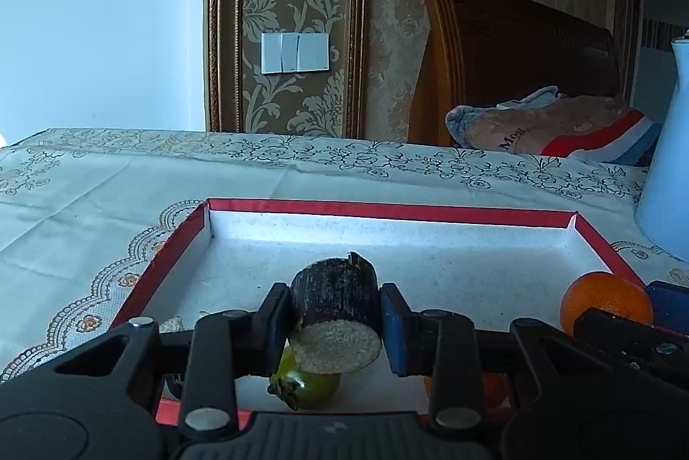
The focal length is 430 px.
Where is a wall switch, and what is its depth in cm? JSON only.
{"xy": [311, 43], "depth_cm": 93.1}
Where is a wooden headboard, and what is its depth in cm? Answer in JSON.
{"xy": [495, 46], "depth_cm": 125.4}
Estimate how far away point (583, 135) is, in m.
1.131
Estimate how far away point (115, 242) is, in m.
0.321
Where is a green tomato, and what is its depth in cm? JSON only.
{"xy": [302, 389], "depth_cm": 17.8}
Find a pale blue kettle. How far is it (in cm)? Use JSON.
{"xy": [685, 195], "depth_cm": 31.5}
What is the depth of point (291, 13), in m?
0.882
